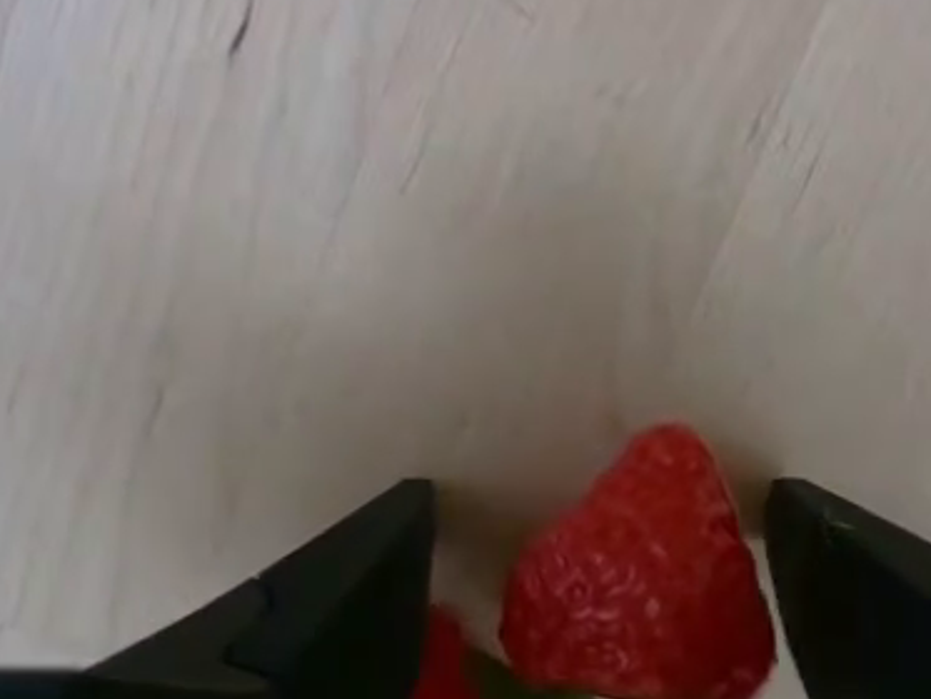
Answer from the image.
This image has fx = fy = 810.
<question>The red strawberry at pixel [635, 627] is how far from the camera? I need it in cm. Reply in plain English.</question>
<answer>The distance between the lens and the red strawberry at pixel [635, 627] is 8.0 centimeters.</answer>
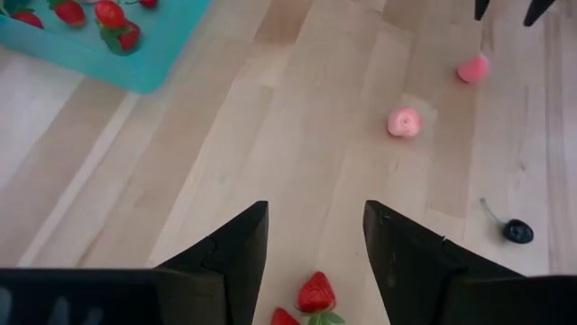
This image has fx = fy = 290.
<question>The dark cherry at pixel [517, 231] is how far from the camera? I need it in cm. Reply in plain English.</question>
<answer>The distance between the lens and the dark cherry at pixel [517, 231] is 28.7 centimeters.</answer>
